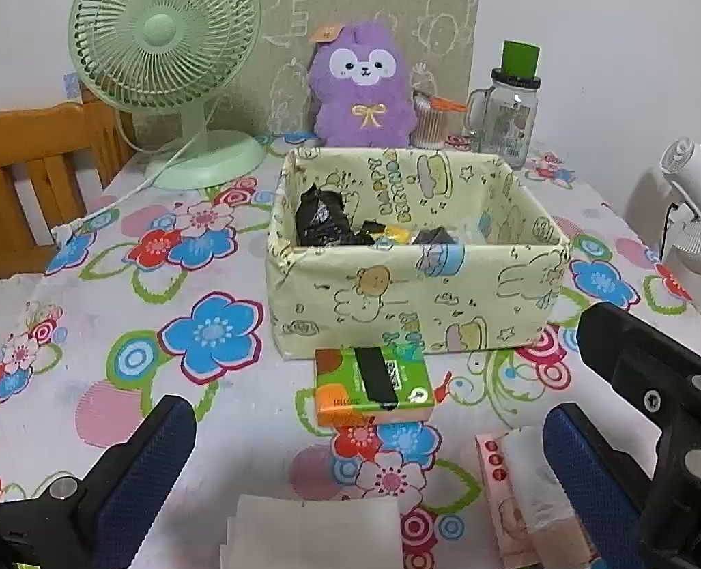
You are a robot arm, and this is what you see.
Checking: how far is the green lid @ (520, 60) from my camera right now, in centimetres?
47.5cm

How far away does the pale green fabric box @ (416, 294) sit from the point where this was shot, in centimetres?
25.7cm

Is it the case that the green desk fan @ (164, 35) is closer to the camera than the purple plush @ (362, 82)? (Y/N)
Y

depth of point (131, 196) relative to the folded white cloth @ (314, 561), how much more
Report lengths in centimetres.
32.4cm

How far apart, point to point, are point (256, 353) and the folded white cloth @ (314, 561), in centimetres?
16.8cm

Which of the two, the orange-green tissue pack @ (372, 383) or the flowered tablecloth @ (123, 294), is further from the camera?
the flowered tablecloth

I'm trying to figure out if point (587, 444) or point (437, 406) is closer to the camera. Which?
point (587, 444)

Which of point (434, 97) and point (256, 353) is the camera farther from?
point (434, 97)

